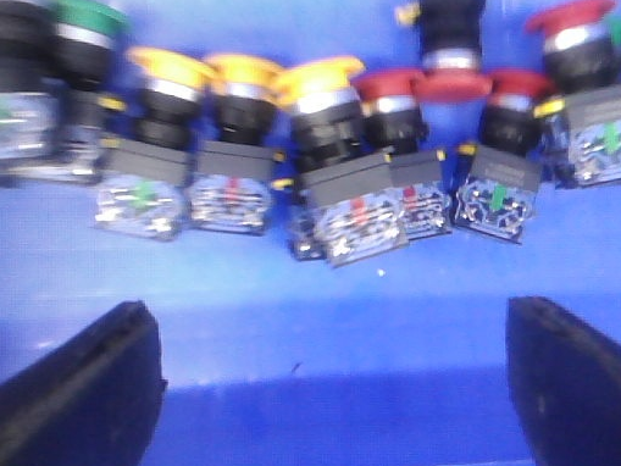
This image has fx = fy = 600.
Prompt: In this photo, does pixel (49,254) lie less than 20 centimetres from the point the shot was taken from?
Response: No

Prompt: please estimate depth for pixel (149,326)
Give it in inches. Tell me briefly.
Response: The camera sees pixel (149,326) at a depth of 4.1 inches.

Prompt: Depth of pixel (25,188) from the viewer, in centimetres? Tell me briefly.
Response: Seen from the camera, pixel (25,188) lies at a depth of 27.1 centimetres.

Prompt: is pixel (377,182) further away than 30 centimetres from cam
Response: No

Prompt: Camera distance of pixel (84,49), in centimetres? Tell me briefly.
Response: The camera sees pixel (84,49) at a depth of 24.1 centimetres.

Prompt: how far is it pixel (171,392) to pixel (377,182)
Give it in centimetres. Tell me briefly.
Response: distance from pixel (171,392) to pixel (377,182) is roughly 13.5 centimetres

